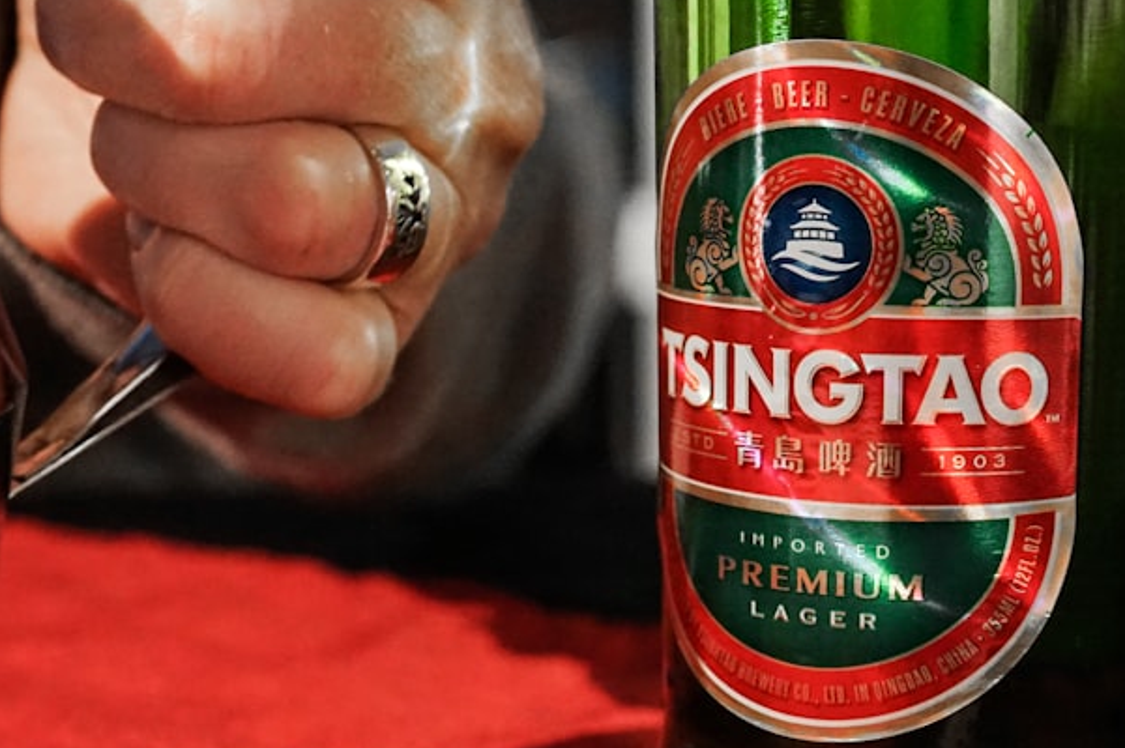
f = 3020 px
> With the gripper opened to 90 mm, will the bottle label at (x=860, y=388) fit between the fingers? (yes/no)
yes
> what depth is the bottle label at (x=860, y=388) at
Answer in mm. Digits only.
343
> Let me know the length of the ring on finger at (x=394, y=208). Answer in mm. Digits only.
20
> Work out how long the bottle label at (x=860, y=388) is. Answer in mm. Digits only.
79
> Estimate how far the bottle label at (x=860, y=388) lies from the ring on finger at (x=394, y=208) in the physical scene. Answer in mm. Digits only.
92
